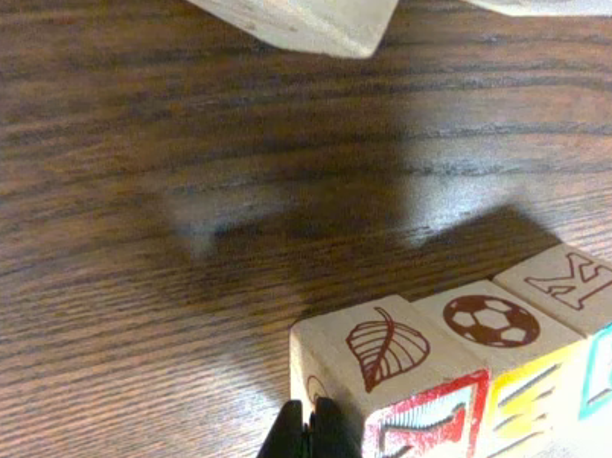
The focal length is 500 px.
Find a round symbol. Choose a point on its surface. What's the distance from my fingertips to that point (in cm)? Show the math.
Where the fingertips would meet: pixel (309, 425), depth ≈ 9.5 cm
Round symbol: pixel (489, 320), depth ≈ 11.4 cm
Ahead = object depth − fingertip depth = 11.4 − 9.5 = 1.9 cm
Right of the fingertips ≈ 4.1 cm
Down from the fingertips ≈ -1.8 cm
Distance = √(ahead² + right² + down²) = √(1.9² + 4.1² + (-1.8)²) = 4.9 cm
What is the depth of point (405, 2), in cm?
9.1
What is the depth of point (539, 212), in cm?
13.2
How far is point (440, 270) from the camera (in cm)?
12.3
